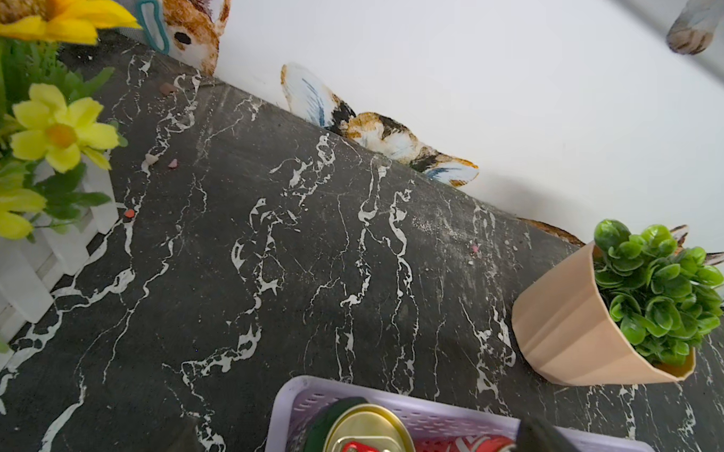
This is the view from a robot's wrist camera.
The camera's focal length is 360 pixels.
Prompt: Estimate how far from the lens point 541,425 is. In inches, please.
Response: Looking through the camera, point 541,425 is about 3.4 in away.

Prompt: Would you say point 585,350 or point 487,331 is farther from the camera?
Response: As for point 585,350 and point 487,331, the farther away is point 487,331.

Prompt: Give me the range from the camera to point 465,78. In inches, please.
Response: The distance from the camera to point 465,78 is 16.2 in.

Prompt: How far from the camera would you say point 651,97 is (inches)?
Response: Point 651,97 lies at roughly 15.8 in from the camera.

